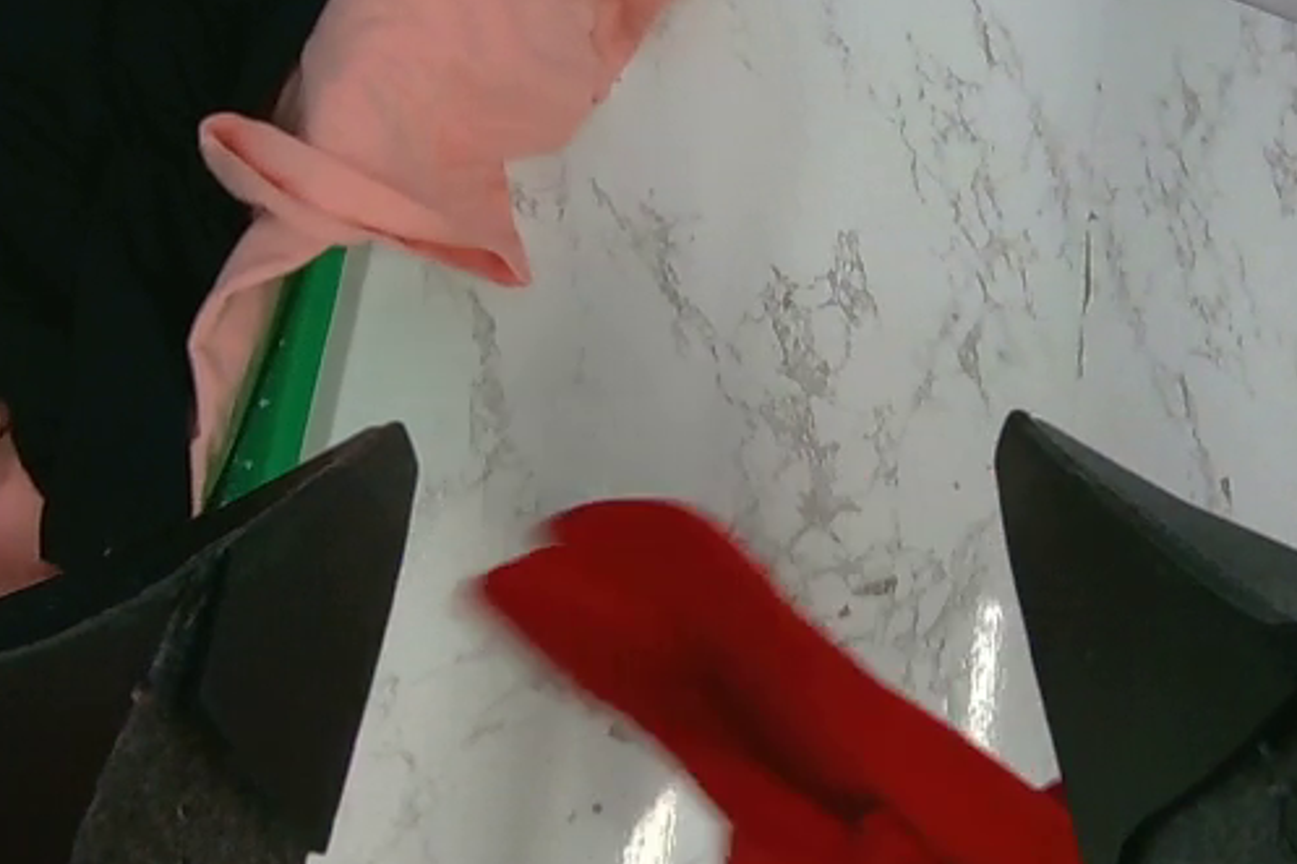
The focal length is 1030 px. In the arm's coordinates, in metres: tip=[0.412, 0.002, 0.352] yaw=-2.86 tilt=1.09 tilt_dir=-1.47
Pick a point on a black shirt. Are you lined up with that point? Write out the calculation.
Black shirt: pixel (71, 27)
Going straight down, the gripper lands at: (475, 490)
Error right in the picture ≈ -0.167 m
Error up in the picture ≈ 0.176 m
Picture right, in the arm's axes = (cos(yaw), sin(yaw)) = (cos(-2.86), sin(-2.86)) = (-0.961, -0.278)
Picture up, in the arm's axes = (-sin(yaw), cos(yaw)) = (0.278, -0.961)
Move = error right · picture right + error up · picture up = -0.167 · (-0.961, -0.278) + 0.176 · (0.278, -0.961) = (0.209, -0.123) m
Target = tip + move = (0.412, 0.002) + (0.209, -0.123) = (0.621, -0.121) m
Distance to move = √(0.209² + (-0.123)²) = 0.243 m
Lined up (within 0.02 m)? 0.243 ≥ 0.02, so no
